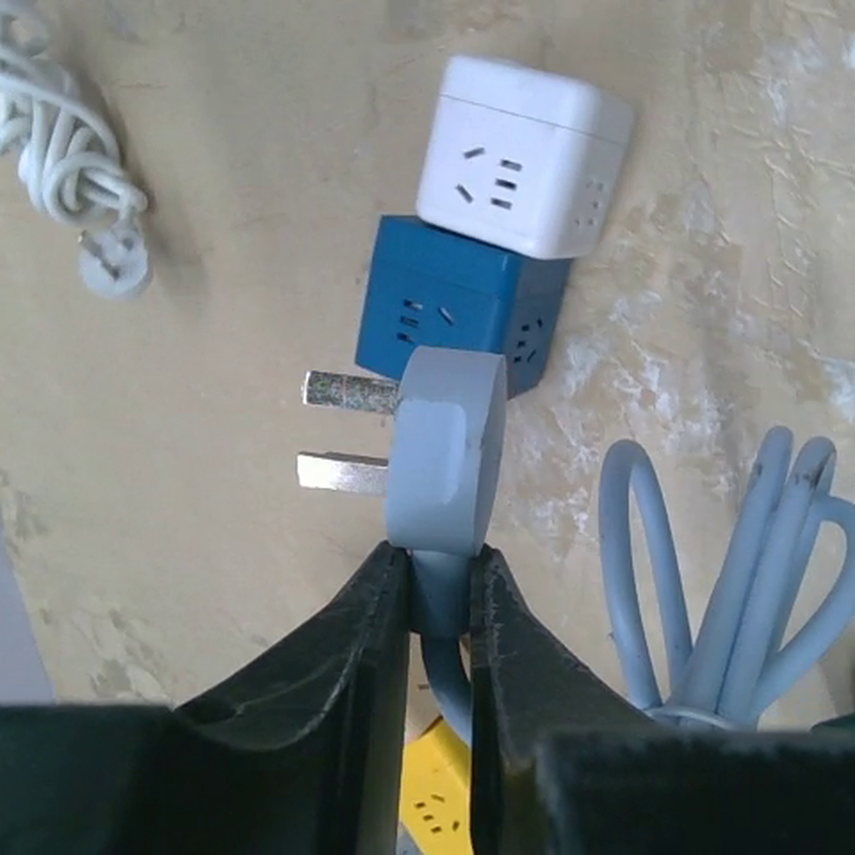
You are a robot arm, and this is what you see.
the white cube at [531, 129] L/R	right
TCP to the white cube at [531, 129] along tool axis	15.7 centimetres
